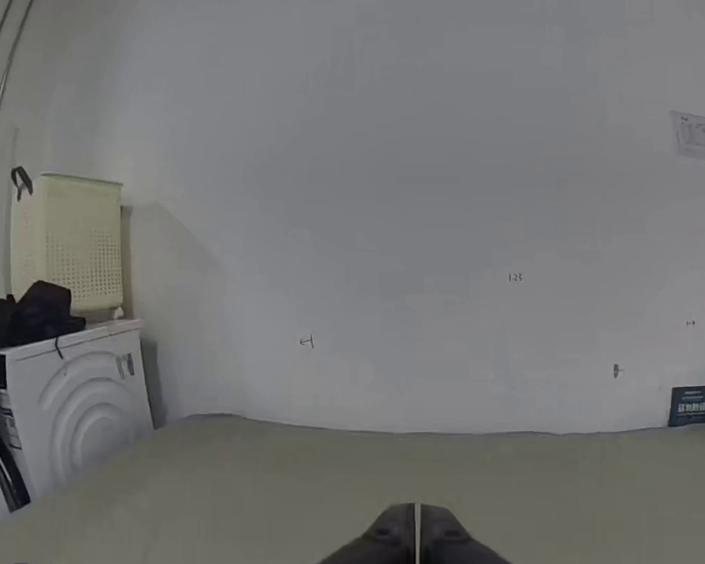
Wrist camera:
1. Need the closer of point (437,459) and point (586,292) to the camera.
Point (437,459), it seems.
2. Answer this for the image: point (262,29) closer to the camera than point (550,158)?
no
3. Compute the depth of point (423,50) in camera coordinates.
45.8 inches or so.
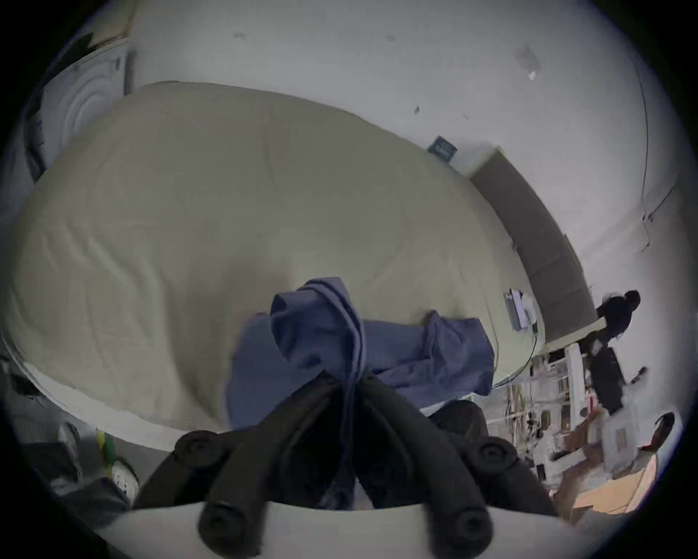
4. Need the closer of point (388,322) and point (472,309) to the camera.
Point (388,322), it seems.
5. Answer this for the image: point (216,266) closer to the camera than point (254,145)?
yes
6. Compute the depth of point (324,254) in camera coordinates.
13.3 inches or so.
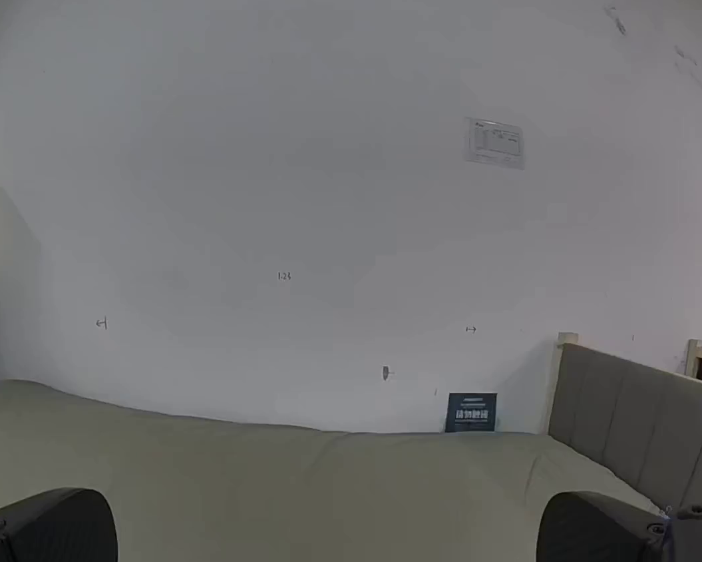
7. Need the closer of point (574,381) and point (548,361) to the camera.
Point (574,381), it seems.
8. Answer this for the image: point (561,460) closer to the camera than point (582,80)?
yes
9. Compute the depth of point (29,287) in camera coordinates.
43.2 inches or so.
